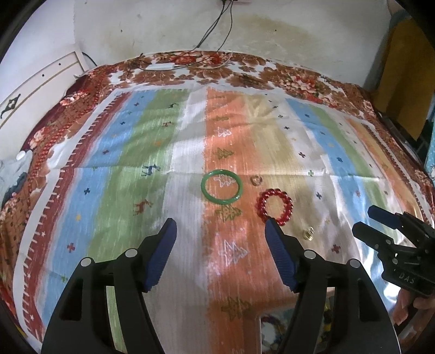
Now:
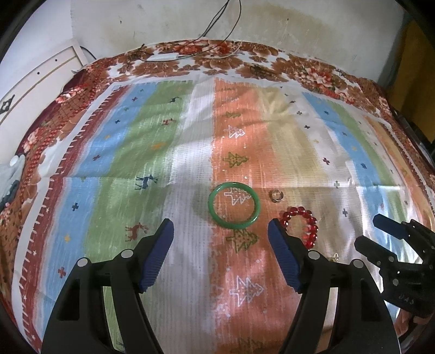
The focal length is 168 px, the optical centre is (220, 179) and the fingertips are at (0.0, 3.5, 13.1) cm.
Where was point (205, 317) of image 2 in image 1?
[198, 273]
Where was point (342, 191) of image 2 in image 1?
[316, 178]
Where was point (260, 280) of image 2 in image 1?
[244, 244]
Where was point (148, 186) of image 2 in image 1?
[152, 173]
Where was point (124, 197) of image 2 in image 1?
[132, 181]
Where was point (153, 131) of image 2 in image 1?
[154, 131]
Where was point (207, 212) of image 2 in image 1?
[200, 192]
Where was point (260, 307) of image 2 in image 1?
[245, 268]
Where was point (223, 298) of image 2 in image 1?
[213, 257]
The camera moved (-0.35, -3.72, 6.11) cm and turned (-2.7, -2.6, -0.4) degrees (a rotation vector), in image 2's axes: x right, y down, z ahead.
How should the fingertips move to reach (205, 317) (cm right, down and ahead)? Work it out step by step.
In image 1: (198, 273)
Lens distortion: too large to triangulate
Depth: about 13.9 cm
Right of the camera: about -1.7 cm
Down from the camera: about 15.2 cm
Offset = (right, down, depth) - fingertips = (-1.7, 15.2, 13.9) - (0.0, 3.5, 13.1) = (-1.7, 11.7, 0.8) cm
Between the fingers? no
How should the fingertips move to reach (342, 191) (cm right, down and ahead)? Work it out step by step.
In image 1: (316, 178)
Lens distortion: too large to triangulate
Depth: about 25.2 cm
Right of the camera: about 22.7 cm
Down from the camera: about 2.2 cm
Offset = (right, down, depth) - fingertips = (22.7, 2.2, 25.2) - (0.0, 3.5, 13.1) = (22.7, -1.3, 12.1) cm
Between the fingers? no
